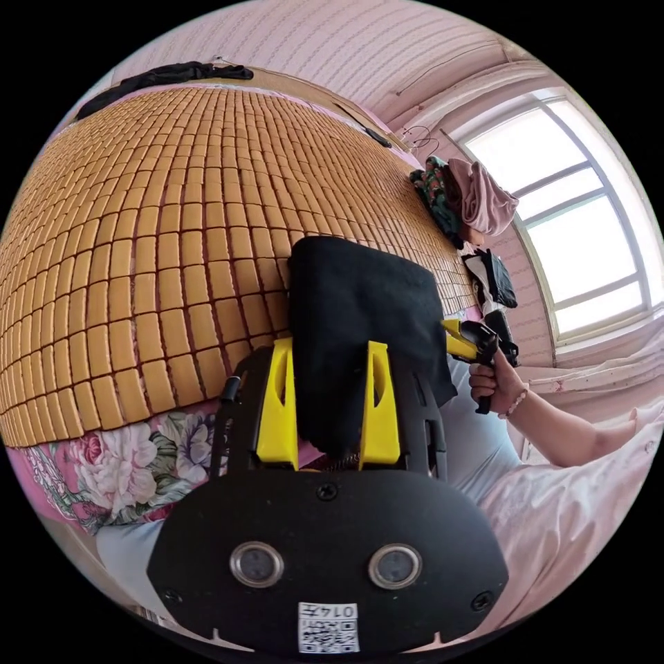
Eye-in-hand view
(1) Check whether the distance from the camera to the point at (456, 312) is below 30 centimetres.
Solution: No
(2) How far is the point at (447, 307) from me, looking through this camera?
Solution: Approx. 45.2 centimetres
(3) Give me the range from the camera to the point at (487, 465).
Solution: Approx. 23.8 centimetres
